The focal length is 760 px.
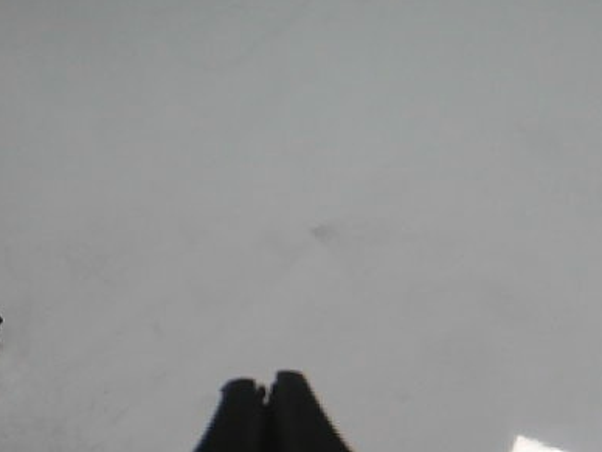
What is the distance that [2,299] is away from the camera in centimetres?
46.1

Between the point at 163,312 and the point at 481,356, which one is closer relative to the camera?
the point at 481,356

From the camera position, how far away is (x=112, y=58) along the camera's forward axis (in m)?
0.60

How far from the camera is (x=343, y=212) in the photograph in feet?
1.47

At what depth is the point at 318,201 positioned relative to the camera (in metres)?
0.46

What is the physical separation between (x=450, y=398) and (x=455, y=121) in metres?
0.19

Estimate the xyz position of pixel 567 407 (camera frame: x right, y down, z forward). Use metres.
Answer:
(0.117, 0.080, 0.342)

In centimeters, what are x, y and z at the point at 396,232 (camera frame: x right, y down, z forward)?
(5.4, 0.3, 43.0)

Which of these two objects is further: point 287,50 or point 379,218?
point 287,50

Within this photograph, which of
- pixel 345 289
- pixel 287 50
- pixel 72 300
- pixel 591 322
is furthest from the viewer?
pixel 287 50

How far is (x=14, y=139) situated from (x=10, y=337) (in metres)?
0.18

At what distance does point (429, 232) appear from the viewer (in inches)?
16.72

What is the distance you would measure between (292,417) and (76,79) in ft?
1.77

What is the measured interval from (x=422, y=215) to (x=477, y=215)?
30mm

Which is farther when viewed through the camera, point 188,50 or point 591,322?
point 188,50

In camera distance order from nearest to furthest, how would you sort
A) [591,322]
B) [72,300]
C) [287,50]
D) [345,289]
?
[591,322]
[345,289]
[72,300]
[287,50]

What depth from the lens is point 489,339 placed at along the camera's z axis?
14.67 inches

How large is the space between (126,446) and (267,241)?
14.0cm

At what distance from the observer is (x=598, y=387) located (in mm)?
345

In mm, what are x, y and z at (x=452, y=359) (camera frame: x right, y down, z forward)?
(73, 64, 370)

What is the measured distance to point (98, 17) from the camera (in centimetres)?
64.1

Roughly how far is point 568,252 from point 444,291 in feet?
0.21

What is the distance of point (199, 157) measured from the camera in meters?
0.50
